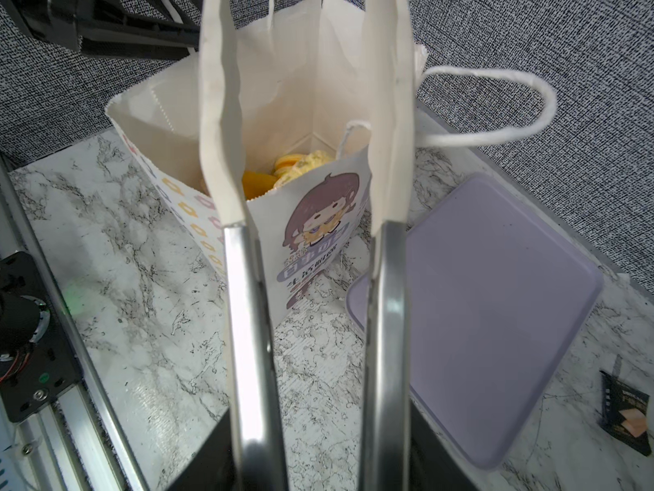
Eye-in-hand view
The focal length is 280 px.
Operator: Estimate how far from the lens the lavender tray at 486,306 is. (in centimeters)
Robot: 42.9
Operator: which one is more distant point 123,323 or point 464,280
Robot: point 464,280
Operator: Find the depth of point 576,154. (in centimeters)
Robot: 48.0
Operator: Point 485,338 is how far from the camera, in centimeters?
Robot: 40.9
Operator: Can you tell me whether point 648,471 or point 155,440 is closer to the camera?
Robot: point 155,440
Operator: depth of point 532,472
(in centimeters)
Robot: 35.4
